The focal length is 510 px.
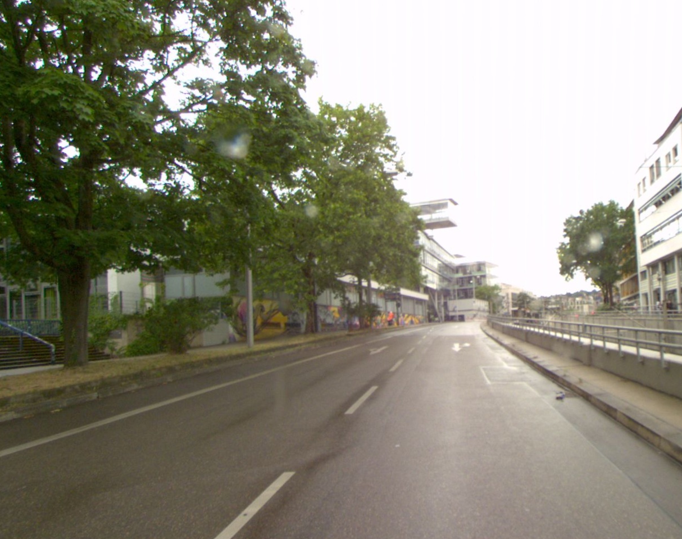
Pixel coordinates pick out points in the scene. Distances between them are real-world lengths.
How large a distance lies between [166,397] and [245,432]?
507cm

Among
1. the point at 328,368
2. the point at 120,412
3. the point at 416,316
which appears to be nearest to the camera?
the point at 120,412

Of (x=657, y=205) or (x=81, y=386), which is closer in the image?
(x=81, y=386)

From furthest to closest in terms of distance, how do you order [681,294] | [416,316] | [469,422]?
[416,316], [681,294], [469,422]

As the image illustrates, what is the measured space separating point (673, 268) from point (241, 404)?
54.6 metres

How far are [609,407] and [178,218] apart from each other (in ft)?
54.3

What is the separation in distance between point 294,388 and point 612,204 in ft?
248

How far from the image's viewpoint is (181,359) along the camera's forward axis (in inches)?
718

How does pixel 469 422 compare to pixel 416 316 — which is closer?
pixel 469 422

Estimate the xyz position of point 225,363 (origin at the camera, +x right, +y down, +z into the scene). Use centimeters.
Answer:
(-377, 335, 1890)

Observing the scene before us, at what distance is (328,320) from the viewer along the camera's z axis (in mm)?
48402

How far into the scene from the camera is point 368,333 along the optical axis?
37660 millimetres

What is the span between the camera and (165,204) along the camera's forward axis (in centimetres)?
2046

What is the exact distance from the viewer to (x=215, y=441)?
7670 millimetres

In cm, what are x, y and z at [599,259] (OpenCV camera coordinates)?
(3971, -178, 7234)

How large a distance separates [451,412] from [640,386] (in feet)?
10.7

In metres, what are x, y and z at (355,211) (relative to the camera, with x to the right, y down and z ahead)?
(1.04, -2.81, 26.28)

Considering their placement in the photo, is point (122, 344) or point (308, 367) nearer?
point (308, 367)

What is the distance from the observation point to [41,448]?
808cm

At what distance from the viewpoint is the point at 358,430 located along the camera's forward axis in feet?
24.6

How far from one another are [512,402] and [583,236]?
72.9m

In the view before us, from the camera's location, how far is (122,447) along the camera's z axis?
7825 millimetres

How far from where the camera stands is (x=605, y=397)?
7.74 m
